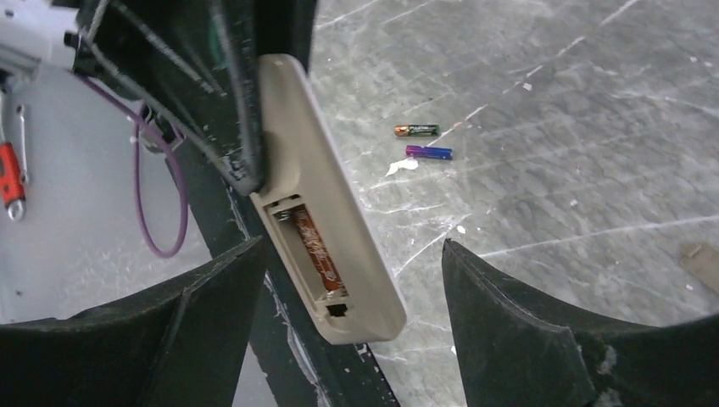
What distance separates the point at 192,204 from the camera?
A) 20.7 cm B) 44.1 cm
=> B)
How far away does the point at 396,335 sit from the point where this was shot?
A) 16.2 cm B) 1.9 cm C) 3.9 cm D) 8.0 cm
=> A)
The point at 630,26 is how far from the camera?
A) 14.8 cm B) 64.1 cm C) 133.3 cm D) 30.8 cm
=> D)
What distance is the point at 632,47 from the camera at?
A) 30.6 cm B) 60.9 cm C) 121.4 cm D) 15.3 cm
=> A)
